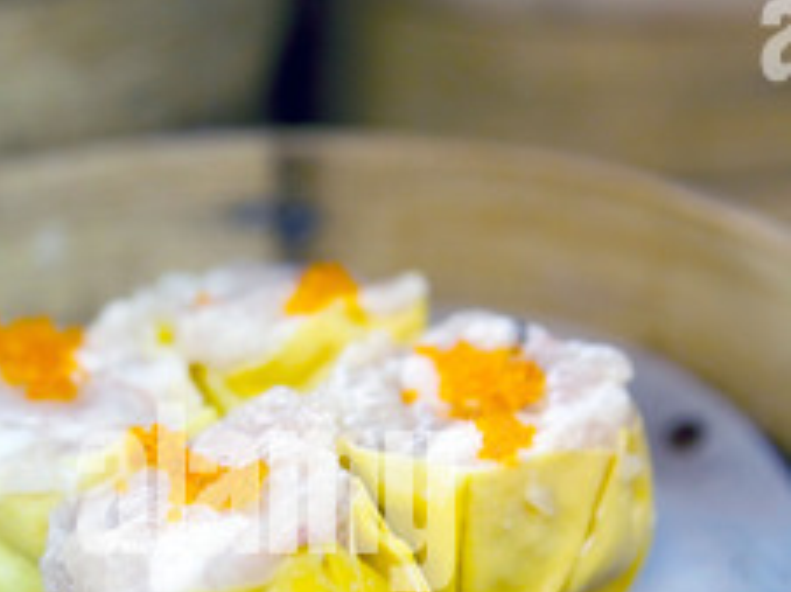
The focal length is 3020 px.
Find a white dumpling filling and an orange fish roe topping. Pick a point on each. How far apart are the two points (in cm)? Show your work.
White dumpling filling: pixel (425, 418), depth ≈ 39.3 cm
Orange fish roe topping: pixel (26, 355), depth ≈ 40.3 cm
Offset in the image plane ≈ 5.3 cm
Depth offset = 40.3 − 39.3 = 1.0 cm
Distance = √(offset in the image plane² + depth offset²) = √(5.3² + 1.0²) = 5.4 cm
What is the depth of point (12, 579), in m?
0.389
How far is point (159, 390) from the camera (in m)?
0.405
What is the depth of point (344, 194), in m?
0.474
